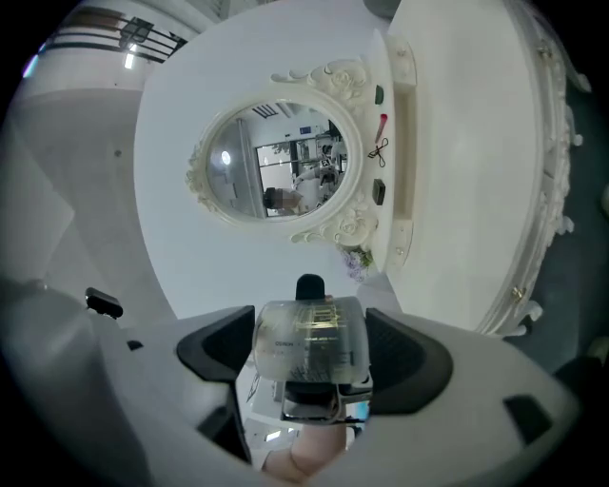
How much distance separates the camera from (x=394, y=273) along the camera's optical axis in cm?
49.5

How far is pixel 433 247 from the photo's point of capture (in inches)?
11.00

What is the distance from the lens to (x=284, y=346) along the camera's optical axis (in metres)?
0.065

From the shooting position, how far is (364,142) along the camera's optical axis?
363 mm

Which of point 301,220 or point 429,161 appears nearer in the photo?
point 429,161

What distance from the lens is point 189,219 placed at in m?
0.585

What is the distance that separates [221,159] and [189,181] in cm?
16.2

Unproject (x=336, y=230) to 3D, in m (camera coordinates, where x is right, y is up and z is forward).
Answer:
(0.109, 0.040, 0.518)

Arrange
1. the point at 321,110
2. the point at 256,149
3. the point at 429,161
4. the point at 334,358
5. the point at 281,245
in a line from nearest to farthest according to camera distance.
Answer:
the point at 334,358
the point at 429,161
the point at 321,110
the point at 256,149
the point at 281,245

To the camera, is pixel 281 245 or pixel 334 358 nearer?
pixel 334 358

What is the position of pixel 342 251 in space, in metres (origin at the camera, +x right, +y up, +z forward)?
(0.139, -0.040, 0.553)

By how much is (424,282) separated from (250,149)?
69.1 cm

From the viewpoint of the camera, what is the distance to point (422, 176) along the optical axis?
291 millimetres

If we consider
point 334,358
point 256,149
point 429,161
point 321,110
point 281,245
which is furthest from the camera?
point 281,245

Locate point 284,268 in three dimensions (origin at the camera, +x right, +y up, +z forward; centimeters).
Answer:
(-10.2, -12.3, 63.4)

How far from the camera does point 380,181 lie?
379 millimetres

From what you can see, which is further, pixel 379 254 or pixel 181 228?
pixel 181 228

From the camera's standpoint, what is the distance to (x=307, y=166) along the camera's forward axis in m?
0.456

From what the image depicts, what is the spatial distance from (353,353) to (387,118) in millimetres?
452

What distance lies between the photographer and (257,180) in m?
0.497

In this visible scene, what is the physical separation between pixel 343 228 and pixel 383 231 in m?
0.141

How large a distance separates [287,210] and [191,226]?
50.8 centimetres

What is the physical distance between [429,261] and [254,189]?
23.83 inches
